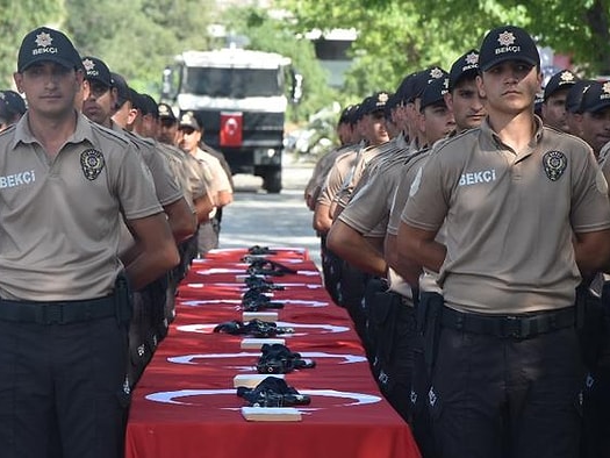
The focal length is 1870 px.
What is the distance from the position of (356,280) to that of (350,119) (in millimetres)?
6950

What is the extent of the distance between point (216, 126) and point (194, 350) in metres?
32.6

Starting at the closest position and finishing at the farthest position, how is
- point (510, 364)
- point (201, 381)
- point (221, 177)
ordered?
point (510, 364)
point (201, 381)
point (221, 177)

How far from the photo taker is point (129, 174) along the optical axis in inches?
301

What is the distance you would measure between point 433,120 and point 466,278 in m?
2.48

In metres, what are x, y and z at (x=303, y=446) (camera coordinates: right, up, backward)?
(0.00, -0.90, -7.71)

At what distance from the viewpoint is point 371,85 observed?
59774mm

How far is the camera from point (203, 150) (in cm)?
1989

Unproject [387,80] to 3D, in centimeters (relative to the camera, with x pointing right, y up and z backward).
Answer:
(222, 399, -5043)

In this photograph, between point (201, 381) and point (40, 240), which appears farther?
point (201, 381)

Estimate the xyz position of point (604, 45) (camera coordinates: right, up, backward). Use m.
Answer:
(3.74, 2.28, -23.33)

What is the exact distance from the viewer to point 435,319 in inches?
290

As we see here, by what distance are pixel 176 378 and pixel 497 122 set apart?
254cm

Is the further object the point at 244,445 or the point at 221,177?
the point at 221,177

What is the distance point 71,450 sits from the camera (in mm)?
7464

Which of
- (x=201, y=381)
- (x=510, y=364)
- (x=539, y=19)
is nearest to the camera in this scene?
(x=510, y=364)

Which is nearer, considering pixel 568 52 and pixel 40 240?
pixel 40 240

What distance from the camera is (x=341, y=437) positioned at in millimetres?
7679

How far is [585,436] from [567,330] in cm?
203

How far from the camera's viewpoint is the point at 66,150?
758 centimetres

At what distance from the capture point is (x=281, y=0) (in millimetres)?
47127

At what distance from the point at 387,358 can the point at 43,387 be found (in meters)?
2.67

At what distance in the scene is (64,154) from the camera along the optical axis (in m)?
7.58
